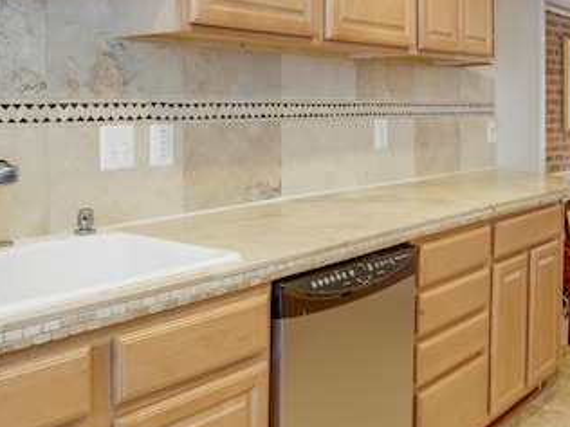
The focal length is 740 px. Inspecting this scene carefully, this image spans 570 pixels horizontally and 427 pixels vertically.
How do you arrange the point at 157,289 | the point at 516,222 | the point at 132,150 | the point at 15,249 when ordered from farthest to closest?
the point at 516,222 > the point at 132,150 > the point at 15,249 > the point at 157,289

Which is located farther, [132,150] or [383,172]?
[383,172]

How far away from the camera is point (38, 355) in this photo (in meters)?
1.33

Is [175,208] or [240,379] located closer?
[240,379]

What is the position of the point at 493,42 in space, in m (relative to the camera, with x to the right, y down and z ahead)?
(0.93, -0.76, 3.18)

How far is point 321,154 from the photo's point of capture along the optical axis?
284cm

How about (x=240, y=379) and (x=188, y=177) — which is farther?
(x=188, y=177)

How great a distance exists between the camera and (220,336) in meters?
1.63

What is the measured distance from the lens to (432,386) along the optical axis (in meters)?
2.36

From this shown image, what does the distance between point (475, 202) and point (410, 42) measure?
63 centimetres

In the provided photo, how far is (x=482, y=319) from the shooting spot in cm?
258

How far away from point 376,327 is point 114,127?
2.99 feet

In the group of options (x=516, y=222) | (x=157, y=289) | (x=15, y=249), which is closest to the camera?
(x=157, y=289)

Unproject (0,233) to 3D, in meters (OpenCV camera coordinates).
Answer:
(-0.70, 0.04, 1.90)

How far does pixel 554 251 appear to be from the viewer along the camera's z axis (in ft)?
9.96

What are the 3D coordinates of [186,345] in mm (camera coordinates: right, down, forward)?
(-196, 262, 1562)

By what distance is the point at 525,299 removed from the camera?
9.33 ft

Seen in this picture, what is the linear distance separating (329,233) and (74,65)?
82cm

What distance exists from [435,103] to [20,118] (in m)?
2.09

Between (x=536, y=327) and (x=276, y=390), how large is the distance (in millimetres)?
1549

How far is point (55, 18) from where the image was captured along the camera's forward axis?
1.94 meters

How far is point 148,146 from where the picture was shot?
2.20 meters

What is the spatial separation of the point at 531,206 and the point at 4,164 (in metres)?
1.93
